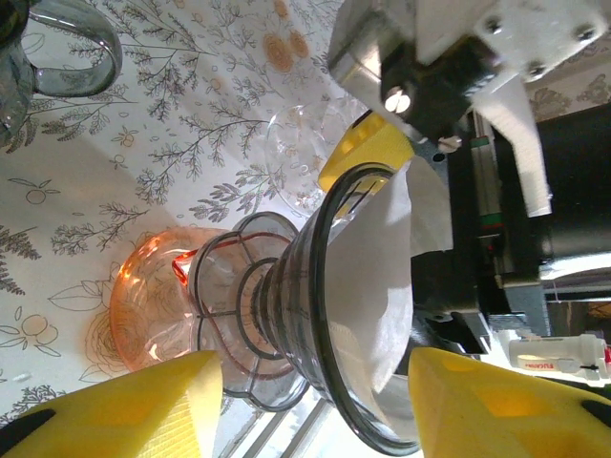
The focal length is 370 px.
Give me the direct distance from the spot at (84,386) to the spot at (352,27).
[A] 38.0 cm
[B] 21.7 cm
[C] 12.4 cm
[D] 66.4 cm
B
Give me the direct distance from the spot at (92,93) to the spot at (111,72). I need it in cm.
2.3 cm.
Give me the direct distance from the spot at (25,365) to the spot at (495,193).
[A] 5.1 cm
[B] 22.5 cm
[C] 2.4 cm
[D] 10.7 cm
B
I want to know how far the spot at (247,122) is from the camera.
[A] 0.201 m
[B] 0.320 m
B
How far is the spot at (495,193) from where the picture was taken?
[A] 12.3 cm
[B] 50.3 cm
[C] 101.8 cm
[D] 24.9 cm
A
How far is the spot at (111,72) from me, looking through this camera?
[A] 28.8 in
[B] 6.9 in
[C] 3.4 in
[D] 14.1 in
B
